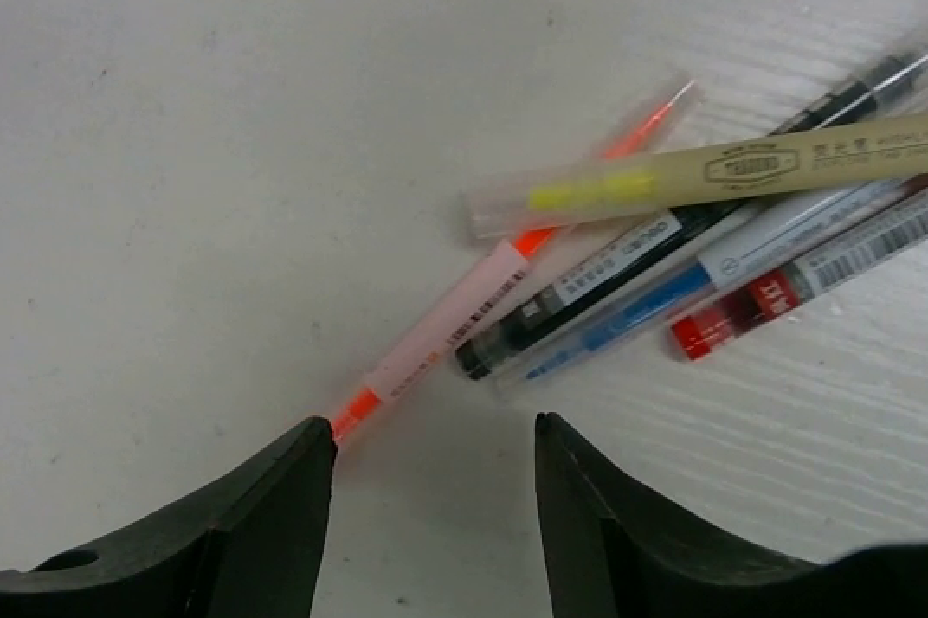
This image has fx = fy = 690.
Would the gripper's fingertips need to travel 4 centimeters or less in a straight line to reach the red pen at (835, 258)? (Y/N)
N
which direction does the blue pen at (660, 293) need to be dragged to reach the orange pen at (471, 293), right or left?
left
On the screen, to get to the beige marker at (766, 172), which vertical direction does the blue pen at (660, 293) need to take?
up
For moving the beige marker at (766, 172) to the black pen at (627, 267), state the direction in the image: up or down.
down
